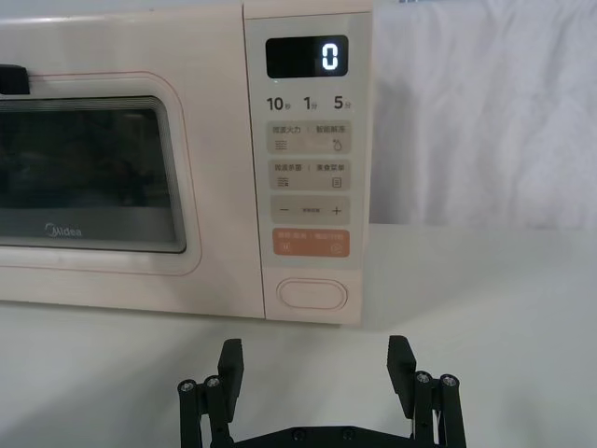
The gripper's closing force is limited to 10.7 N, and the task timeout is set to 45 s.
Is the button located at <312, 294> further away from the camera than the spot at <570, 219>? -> no
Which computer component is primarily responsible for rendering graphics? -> The graphics processing unit (GPU)
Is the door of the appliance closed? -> Yes, it is closed.
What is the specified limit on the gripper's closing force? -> The gripper's closing force is limited to 10.7 N.
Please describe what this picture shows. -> A pale Midea microwave oven with a lit digital display stands on a white surface in front of pale fabric, with two black gripper fingers visible at the bottom edge.
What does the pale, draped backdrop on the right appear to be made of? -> Fabric
